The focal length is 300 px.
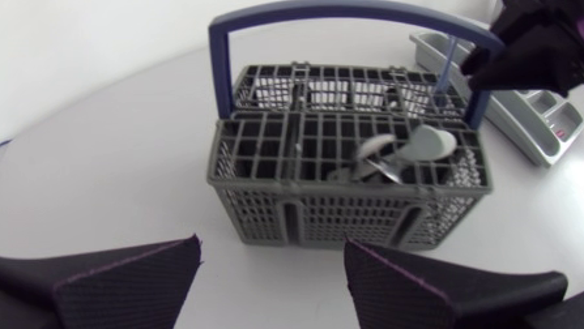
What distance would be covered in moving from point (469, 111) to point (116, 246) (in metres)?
0.398

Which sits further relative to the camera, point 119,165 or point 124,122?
point 124,122

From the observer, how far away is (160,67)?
561mm

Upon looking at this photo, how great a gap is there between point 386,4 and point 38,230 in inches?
19.21

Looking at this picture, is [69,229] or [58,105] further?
[58,105]

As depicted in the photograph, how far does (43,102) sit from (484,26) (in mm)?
1235

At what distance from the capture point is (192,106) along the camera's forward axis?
46.0 centimetres

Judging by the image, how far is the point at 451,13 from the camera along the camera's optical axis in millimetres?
969

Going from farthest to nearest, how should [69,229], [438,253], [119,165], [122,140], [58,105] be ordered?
1. [58,105]
2. [122,140]
3. [119,165]
4. [69,229]
5. [438,253]

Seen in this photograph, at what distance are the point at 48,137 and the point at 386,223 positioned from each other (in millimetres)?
599

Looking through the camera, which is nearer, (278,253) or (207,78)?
(278,253)

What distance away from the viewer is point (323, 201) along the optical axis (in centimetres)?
22.4

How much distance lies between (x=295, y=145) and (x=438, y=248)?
0.642 feet

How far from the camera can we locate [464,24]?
158mm

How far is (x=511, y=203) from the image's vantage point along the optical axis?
1.041 ft

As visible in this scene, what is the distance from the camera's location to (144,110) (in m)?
0.464

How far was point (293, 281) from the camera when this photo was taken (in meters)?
0.273

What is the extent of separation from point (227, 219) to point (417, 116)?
8.83 inches

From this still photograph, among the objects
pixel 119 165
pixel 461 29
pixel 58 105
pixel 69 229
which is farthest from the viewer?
pixel 58 105

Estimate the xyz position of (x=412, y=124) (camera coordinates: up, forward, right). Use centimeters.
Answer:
(3.4, 23.9, 10.3)

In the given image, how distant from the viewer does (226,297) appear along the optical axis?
0.262m

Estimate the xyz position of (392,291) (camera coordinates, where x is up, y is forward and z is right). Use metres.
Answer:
(-0.029, 0.060, 0.023)

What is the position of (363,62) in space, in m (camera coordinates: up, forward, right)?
(0.199, 0.540, 0.140)
